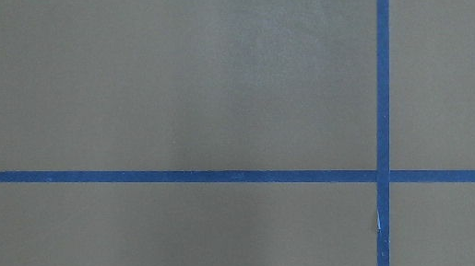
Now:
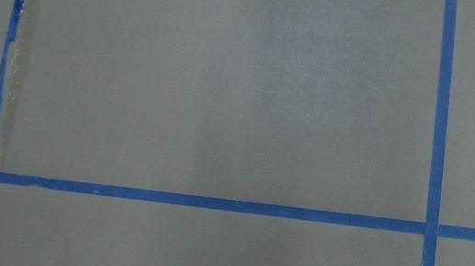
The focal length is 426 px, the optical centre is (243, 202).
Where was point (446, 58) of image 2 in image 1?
[382, 3]
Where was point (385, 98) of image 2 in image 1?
[326, 50]
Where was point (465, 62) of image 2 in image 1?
[401, 4]
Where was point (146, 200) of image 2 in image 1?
[100, 181]
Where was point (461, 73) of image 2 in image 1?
[398, 16]
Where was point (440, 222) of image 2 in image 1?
[391, 168]
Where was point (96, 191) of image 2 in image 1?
[50, 179]
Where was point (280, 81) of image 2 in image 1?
[220, 45]
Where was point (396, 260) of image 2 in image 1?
[352, 211]
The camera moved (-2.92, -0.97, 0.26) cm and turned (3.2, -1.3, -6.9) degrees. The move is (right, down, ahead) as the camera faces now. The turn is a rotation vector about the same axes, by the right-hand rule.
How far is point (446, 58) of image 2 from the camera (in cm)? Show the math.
In image 1: (382, 3)
Lens distortion: small
Without the rotation = (382, 3) rotated by (-3.2, 1.3, 6.9) degrees = (411, 48)
Disparity in x = 411 - 446 = -35 px
Pixels from centre = 411 - 243 = 168 px
Depth = (focal length * move right - pixels from centre * move ahead) / disparity = (426 * (-2.92) - 168 * 0.26) / (-35) = (-1243.92 - 43.68) / (-35) = -1287.6 / (-35) = 36.8 cm
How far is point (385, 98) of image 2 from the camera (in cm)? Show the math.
In image 1: (326, 50)
Lens distortion: small
Without the rotation = (326, 50) rotated by (-3.2, 1.3, 6.9) degrees = (351, 87)
Disparity in x = 351 - 385 = -34 px
Pixels from centre = 351 - 243 = 108 px
Depth = (focal length * move right - pixels from centre * move ahead) / disparity = (426 * (-2.92) - 108 * 0.26) / (-34) = (-1243.92 - 28.08) / (-34) = -1272 / (-34) = 37.4 cm
